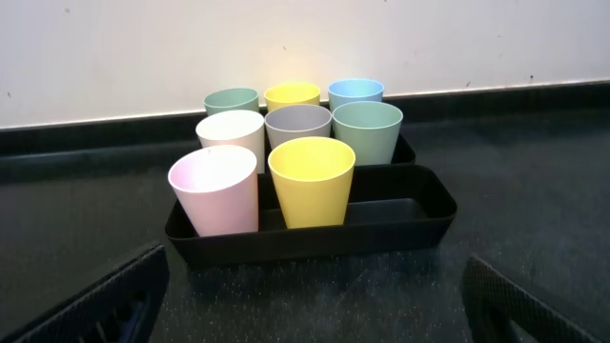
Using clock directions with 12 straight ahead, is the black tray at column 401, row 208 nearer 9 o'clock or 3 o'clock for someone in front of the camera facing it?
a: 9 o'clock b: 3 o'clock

a

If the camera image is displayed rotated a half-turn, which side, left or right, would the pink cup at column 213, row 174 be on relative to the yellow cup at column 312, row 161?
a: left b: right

b

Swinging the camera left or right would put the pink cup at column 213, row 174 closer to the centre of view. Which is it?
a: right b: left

b

